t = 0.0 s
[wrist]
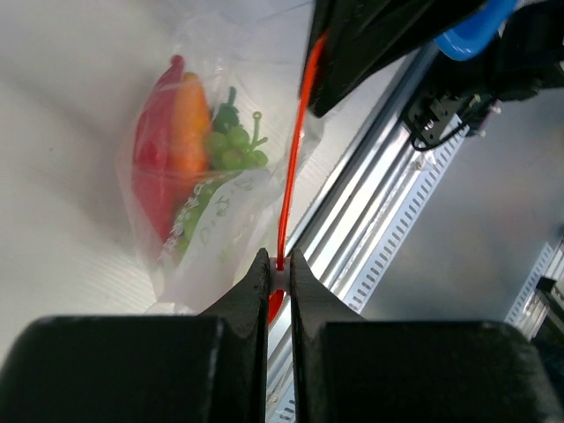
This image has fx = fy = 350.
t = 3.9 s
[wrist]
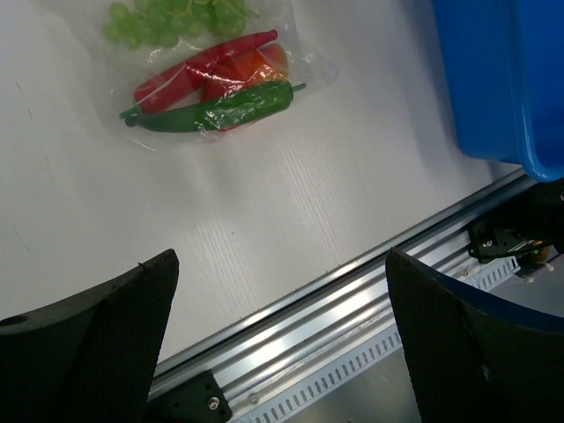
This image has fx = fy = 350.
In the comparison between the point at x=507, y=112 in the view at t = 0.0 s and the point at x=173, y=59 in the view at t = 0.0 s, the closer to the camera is the point at x=173, y=59 in the view at t = 0.0 s.
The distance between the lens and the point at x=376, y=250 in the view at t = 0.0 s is 45.8 cm.
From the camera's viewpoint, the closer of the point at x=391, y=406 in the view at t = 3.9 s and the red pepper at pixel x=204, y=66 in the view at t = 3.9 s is the red pepper at pixel x=204, y=66 in the view at t = 3.9 s.
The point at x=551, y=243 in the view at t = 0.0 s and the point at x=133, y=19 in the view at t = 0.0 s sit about 78.2 cm from each other.
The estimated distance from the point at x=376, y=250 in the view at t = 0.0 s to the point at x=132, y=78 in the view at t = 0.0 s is 34.4 cm.
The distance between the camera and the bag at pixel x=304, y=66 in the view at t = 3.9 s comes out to 40.9 cm.
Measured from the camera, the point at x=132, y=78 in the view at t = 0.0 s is 29.6 cm away.
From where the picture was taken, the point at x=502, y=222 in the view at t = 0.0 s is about 57.9 cm away.
